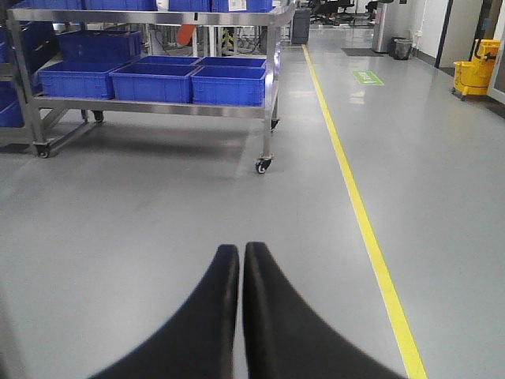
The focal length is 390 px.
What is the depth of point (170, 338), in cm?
7.3
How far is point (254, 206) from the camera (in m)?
1.899
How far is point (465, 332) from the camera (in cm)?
122.8
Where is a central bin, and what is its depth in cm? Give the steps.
Position in the image: (139, 82)
Edges: (112, 81), (190, 84)
Span in pixels = sqrt((190 - 112)**2 + (84 - 81)**2) = 78 px
Real span ~ 43.7 cm
Depth = focal length * real span / span in pixels = 390 * 43.7 / 78 = 218.5 cm
